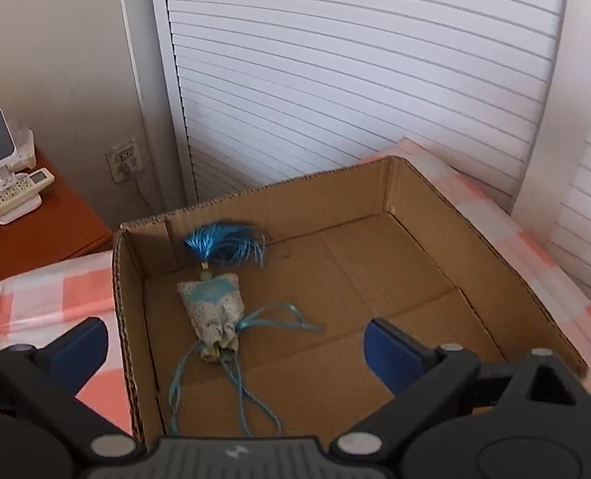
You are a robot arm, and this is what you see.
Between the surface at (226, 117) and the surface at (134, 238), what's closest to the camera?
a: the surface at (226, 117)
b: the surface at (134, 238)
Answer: b
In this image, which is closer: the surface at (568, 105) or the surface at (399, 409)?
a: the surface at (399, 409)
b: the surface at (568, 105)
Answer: a
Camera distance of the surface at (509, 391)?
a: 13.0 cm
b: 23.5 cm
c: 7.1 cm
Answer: c
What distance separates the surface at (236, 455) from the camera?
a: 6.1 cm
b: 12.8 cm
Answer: a
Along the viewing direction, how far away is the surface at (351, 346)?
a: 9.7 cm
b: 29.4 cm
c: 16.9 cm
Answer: b
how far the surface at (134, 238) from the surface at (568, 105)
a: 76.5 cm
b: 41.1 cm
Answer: b
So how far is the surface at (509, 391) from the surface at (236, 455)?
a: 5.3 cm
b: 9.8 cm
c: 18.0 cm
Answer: a
